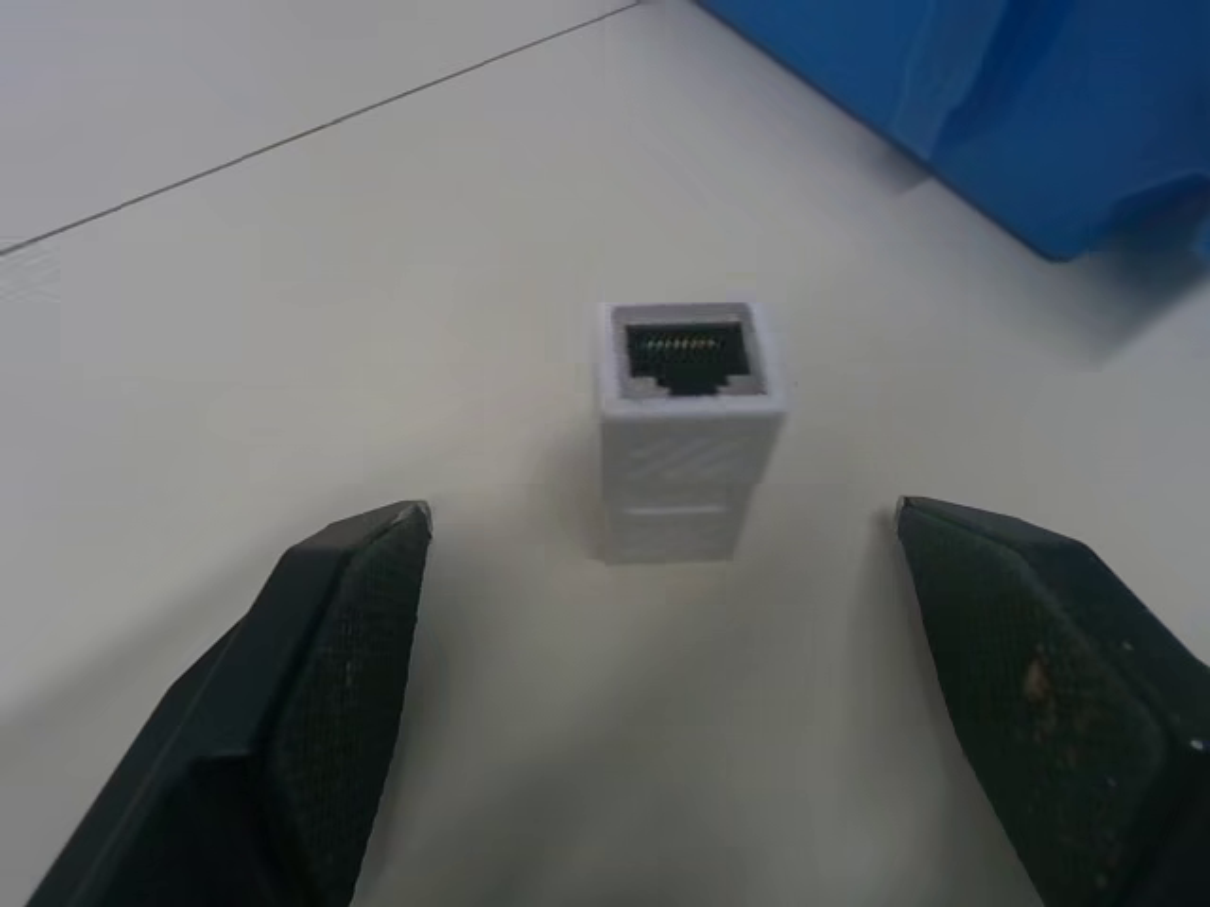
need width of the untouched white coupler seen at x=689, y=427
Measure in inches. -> 0.8 in
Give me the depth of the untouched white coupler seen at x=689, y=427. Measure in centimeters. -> 8.2 cm
